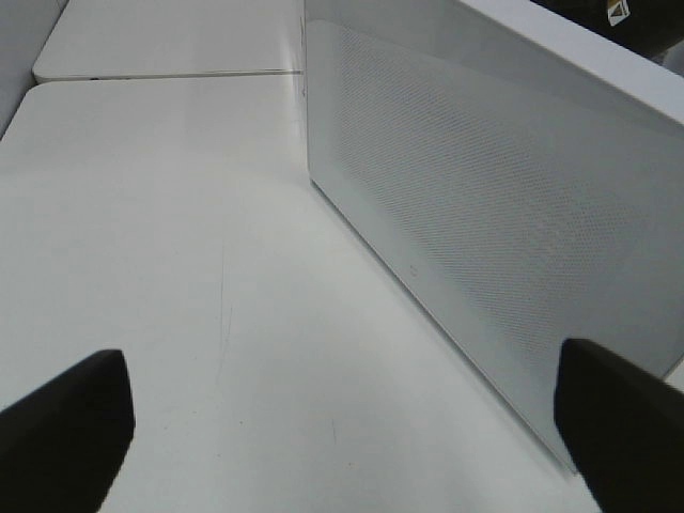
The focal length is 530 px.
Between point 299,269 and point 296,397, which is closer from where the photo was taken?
point 296,397

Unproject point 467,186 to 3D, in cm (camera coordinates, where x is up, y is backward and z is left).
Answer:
(2.9, -32.3, -7.8)

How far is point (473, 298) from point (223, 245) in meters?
0.24

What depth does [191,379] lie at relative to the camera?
15.56 inches

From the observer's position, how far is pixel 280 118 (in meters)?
0.62

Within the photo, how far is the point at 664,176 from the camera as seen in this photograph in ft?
0.70

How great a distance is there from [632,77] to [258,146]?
420mm

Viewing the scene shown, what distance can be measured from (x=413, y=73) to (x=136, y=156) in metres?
0.36

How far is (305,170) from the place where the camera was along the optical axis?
0.56m

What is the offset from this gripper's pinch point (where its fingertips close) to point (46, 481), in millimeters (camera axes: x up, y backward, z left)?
(-9, 33, 49)

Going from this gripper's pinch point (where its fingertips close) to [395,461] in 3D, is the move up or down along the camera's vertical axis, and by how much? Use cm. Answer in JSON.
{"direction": "down", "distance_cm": 12.2}

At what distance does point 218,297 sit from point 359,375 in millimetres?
137

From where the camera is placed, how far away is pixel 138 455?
0.36m

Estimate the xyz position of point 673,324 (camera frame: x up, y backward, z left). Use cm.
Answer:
(-4.0, -23.5, -14.7)

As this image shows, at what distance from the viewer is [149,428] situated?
1.215 feet

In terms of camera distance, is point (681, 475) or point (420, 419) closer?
point (681, 475)

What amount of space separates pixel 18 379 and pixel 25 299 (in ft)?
0.25

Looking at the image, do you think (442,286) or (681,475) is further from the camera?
(442,286)

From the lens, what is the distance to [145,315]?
0.43m

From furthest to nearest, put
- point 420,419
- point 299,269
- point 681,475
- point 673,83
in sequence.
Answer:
1. point 299,269
2. point 420,419
3. point 673,83
4. point 681,475

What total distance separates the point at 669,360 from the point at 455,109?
0.17 m

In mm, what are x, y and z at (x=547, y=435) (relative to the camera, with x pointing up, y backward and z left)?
(-135, -356, -139)

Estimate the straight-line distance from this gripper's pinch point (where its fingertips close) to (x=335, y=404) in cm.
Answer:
27.9

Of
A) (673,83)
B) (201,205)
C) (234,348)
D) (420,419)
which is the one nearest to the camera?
(673,83)

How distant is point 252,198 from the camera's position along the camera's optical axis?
52.7 cm

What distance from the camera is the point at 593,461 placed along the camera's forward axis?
0.11 meters

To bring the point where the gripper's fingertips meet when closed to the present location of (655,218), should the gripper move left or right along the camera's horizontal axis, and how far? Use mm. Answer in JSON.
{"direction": "right", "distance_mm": 132}
